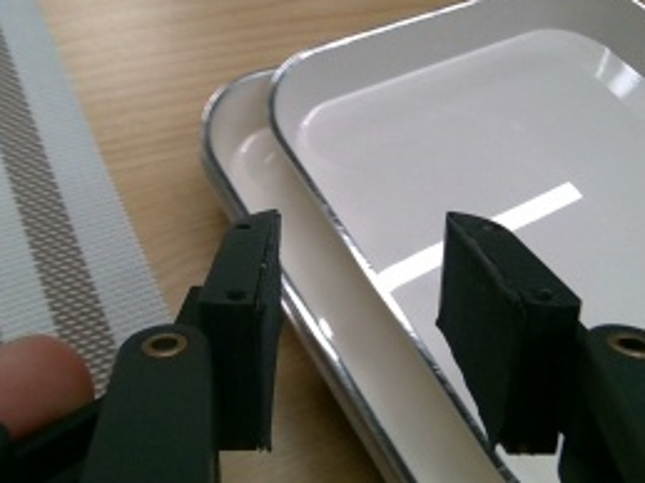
(1) what is distance of the surface at (x=354, y=414) to the camera
Solution: 3.8 inches
(2) Which is the more faraway one, the surface at (x=21, y=148) or the surface at (x=496, y=367)?
Solution: the surface at (x=21, y=148)
(3) More than 20 inches between the camera and the surface at (x=290, y=23)? (yes/no)
Solution: no
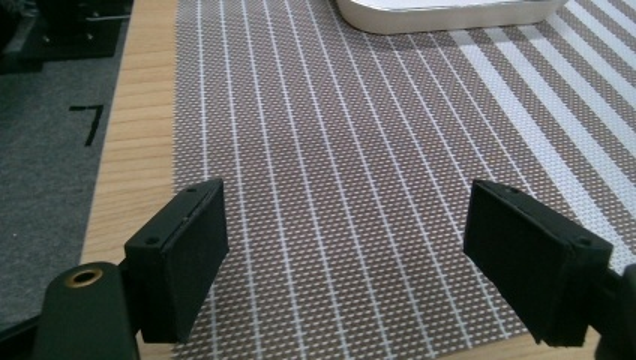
(4) what is distance of the surface at (x=437, y=224) to the camera
Solution: 4.8 inches
(5) Which is the more faraway one, the surface at (x=297, y=84) or the surface at (x=108, y=80)?
Solution: the surface at (x=108, y=80)
(6) More than 10 inches between the camera and the surface at (x=63, y=204)? (yes/no)
Solution: yes
